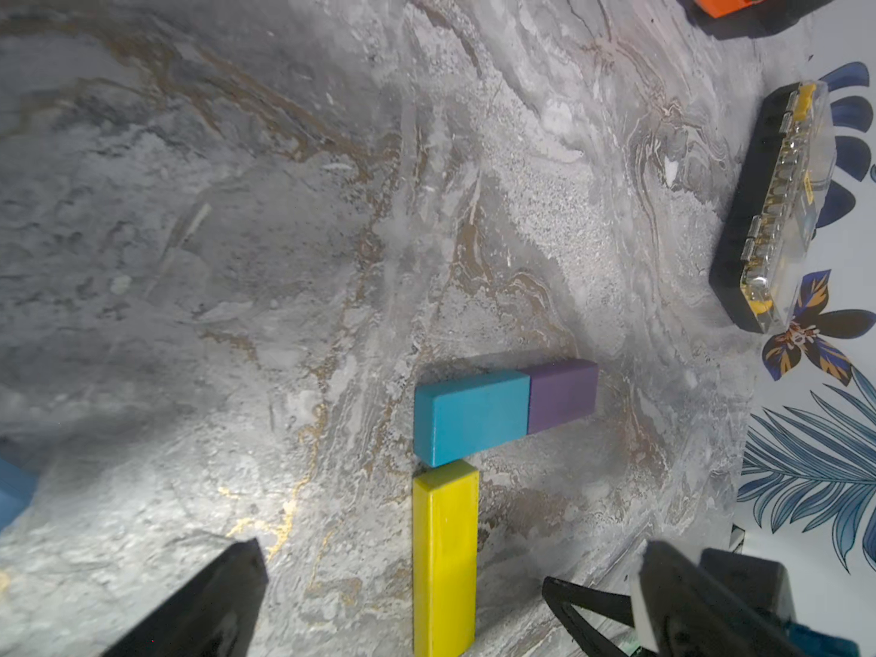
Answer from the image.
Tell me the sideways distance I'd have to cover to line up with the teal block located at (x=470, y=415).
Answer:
Right by 8 millimeters
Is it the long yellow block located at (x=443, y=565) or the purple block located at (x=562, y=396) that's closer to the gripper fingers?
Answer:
The long yellow block
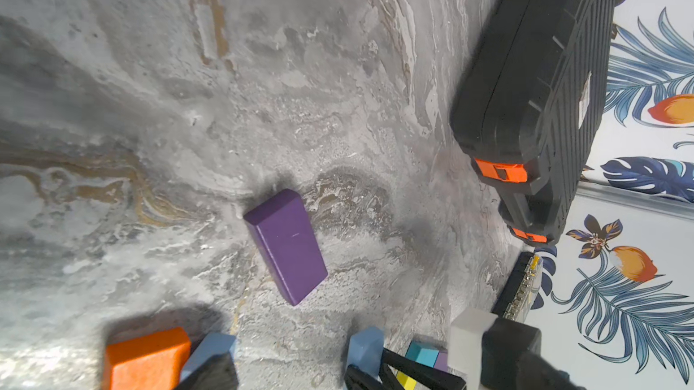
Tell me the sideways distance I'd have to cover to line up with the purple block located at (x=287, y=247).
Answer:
Left by 49 millimeters
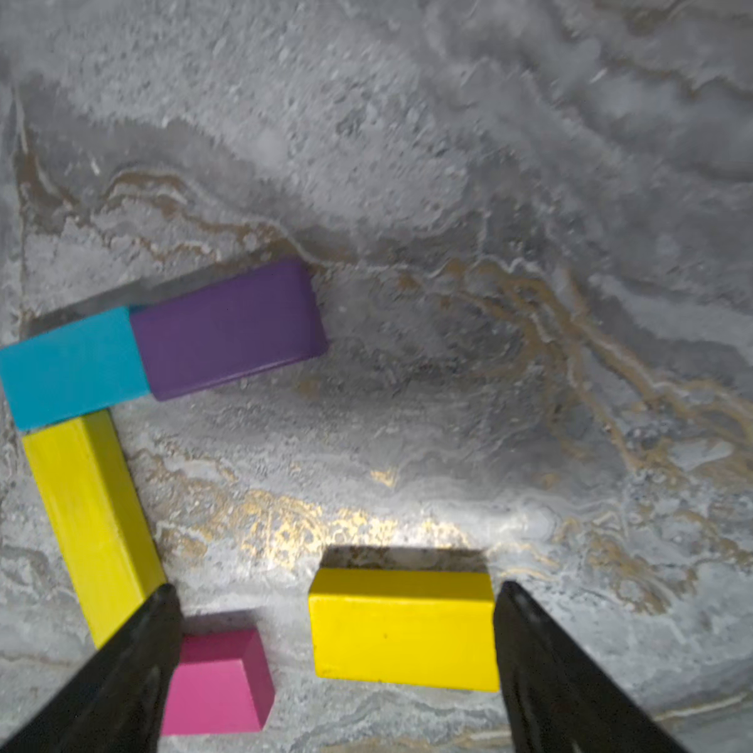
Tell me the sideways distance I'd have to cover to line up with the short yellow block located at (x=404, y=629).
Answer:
Right by 20 millimeters
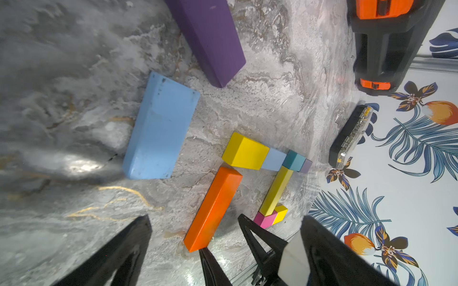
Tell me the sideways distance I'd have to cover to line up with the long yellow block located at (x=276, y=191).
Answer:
Right by 89 millimeters
